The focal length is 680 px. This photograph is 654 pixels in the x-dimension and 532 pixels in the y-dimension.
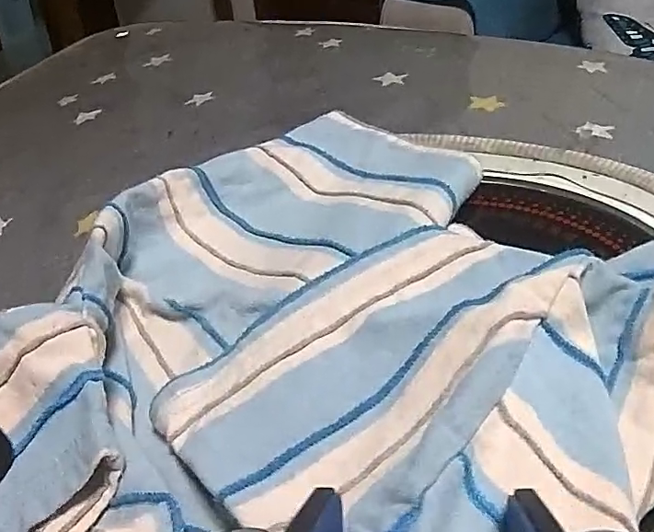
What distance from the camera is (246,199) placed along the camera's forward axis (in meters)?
0.345

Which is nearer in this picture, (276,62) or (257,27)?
(276,62)

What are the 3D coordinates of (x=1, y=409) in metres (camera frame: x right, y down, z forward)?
(-0.108, 0.043, 0.202)

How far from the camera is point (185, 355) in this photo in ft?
0.862

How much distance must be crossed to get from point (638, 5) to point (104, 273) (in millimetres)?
1324

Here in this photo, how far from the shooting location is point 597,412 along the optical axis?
0.179m

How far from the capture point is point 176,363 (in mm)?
259

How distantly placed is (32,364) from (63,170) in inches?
10.60

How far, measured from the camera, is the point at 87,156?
1.491 ft

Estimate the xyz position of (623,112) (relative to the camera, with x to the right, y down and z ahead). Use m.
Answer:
(0.183, -0.101, 0.396)

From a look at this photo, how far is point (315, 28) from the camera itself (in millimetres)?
613

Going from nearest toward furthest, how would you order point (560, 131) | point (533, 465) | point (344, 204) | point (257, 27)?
point (533, 465) → point (344, 204) → point (560, 131) → point (257, 27)

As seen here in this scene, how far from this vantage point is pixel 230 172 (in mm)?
360

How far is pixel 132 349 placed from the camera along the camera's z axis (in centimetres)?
26.5

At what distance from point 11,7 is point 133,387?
4.706 m

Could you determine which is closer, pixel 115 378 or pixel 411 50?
pixel 115 378

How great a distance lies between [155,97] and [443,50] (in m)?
0.230

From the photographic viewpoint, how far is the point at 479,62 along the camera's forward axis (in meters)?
0.491

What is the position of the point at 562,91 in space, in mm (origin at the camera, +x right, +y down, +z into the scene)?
(154, -120, 431)

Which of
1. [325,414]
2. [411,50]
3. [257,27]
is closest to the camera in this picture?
[325,414]

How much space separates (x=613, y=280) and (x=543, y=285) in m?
0.037

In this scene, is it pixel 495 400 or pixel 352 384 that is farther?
pixel 352 384

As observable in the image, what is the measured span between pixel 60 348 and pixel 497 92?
1.100ft
